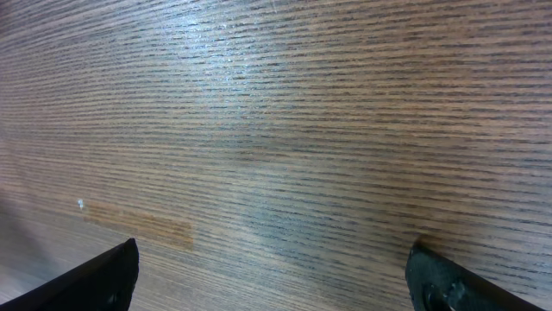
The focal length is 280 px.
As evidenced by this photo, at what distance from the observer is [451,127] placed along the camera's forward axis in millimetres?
79

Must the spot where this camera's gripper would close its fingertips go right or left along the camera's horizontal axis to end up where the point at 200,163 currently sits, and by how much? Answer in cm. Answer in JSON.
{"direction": "left", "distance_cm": 3.2}

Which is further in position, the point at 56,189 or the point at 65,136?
the point at 56,189

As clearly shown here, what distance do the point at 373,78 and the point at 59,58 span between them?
149mm

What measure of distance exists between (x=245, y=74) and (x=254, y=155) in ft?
0.100

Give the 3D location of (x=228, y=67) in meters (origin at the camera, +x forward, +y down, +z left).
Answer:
(0.102, -0.032, 0.016)

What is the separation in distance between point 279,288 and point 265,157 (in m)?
0.065

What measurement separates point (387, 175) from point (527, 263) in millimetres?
47

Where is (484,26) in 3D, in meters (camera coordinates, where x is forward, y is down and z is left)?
(0.069, -0.032, -0.053)

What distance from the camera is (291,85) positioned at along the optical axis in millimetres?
94

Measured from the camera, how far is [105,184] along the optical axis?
15.8 cm

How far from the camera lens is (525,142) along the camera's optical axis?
0.073 metres

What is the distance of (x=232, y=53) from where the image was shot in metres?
0.099

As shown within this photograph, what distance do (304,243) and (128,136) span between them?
9.7 cm

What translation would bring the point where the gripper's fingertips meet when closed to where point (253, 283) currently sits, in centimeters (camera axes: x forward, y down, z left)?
(4.1, 2.8, 1.0)

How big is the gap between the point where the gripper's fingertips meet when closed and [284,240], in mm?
24

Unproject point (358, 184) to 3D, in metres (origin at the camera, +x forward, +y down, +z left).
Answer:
(0.096, 0.010, -0.029)

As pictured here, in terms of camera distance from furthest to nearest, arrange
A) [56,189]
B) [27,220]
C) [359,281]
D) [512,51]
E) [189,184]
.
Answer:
[27,220]
[56,189]
[189,184]
[359,281]
[512,51]

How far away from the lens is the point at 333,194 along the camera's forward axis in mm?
102

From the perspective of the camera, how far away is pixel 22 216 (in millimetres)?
219

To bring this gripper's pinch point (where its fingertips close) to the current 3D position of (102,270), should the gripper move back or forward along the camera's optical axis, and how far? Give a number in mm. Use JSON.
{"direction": "back", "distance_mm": 20}

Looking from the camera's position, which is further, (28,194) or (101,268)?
(28,194)

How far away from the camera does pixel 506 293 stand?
62 mm

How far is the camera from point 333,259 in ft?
0.365

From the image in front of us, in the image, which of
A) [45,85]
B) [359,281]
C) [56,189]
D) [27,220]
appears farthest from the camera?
[27,220]

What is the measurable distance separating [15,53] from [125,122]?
3.20 inches

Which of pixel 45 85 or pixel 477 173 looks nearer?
pixel 477 173
